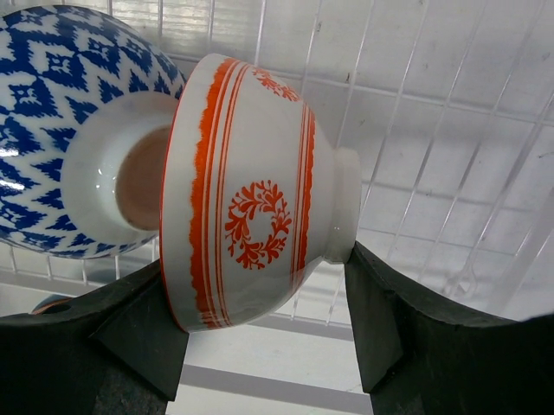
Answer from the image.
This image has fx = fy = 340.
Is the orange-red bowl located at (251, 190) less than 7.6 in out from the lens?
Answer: yes
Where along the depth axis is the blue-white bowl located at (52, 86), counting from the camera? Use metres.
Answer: 0.114 m
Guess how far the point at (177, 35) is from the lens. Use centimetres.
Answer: 21.7 cm
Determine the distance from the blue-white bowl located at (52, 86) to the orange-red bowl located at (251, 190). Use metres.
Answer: 0.080 m
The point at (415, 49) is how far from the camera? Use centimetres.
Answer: 21.1 cm
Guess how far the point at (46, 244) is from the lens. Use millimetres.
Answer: 134 mm
